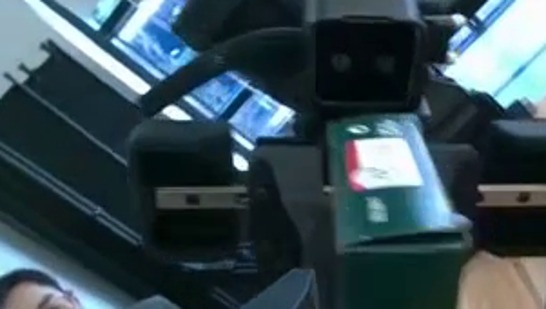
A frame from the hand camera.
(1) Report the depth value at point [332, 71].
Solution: around 23.1 centimeters
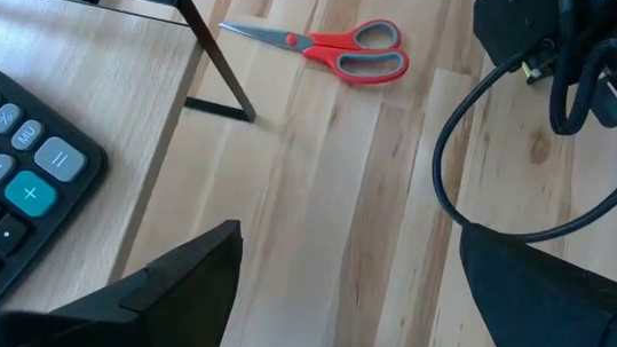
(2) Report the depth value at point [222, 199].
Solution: around 35.2 centimeters
